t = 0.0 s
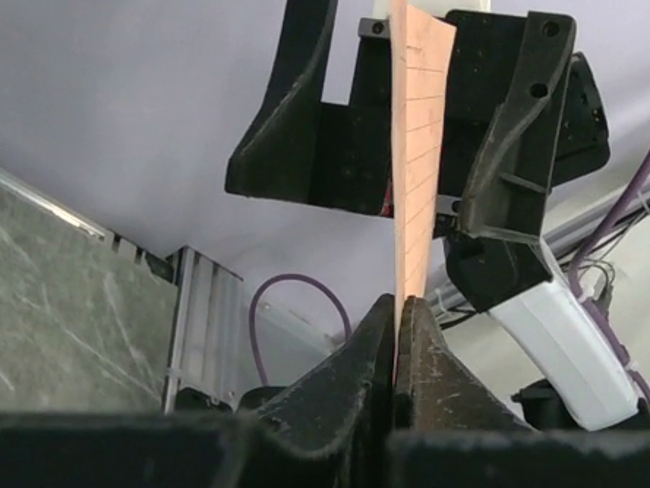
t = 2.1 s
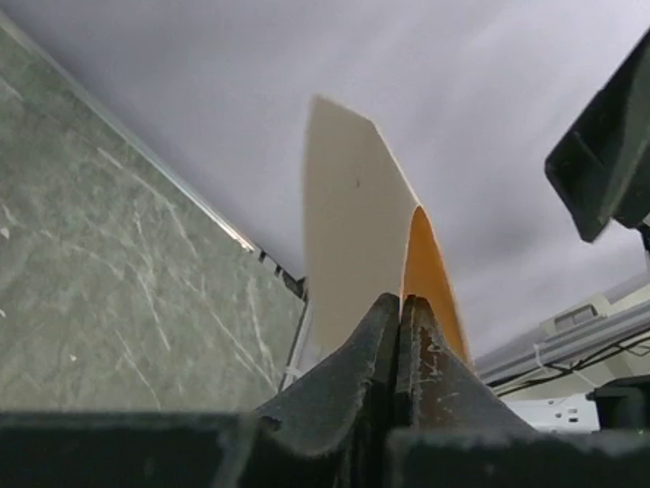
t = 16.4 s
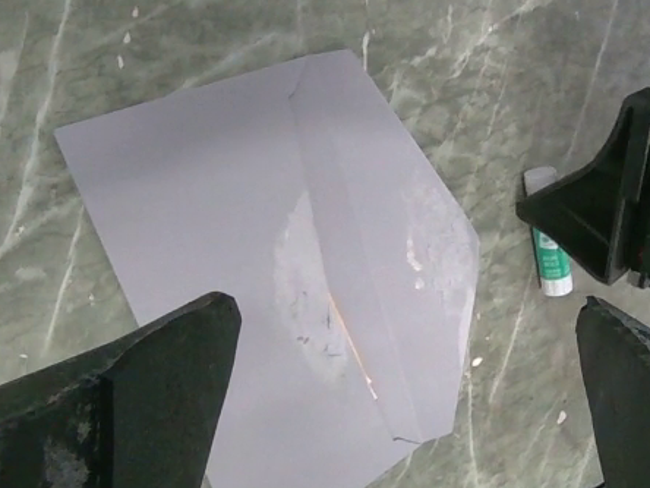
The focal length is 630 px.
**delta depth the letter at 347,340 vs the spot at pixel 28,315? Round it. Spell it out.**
seven centimetres

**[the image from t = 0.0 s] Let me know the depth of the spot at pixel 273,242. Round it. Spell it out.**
eighty-two centimetres

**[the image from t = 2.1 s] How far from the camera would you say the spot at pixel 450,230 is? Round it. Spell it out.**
eighty-three centimetres

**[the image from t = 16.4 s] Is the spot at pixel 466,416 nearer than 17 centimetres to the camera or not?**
no

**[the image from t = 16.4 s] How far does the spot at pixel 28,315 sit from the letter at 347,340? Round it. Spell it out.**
fourteen centimetres

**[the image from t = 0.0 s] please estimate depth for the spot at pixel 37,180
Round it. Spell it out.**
seventy-two centimetres

